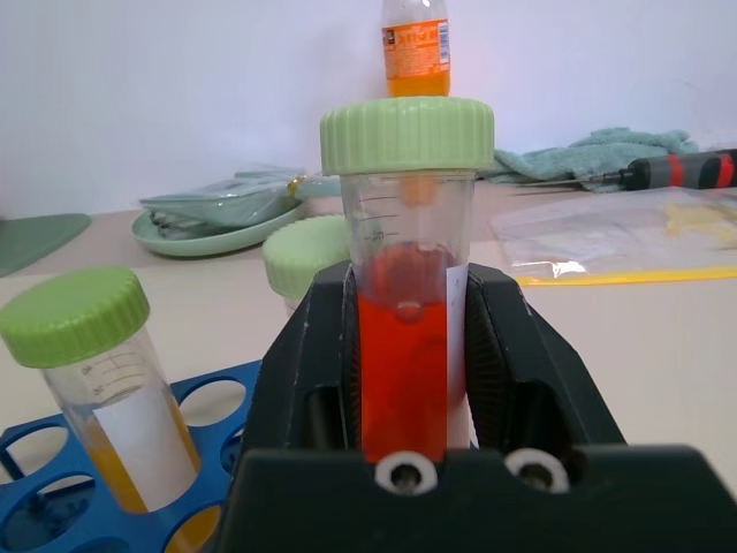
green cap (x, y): (x=407, y=136)
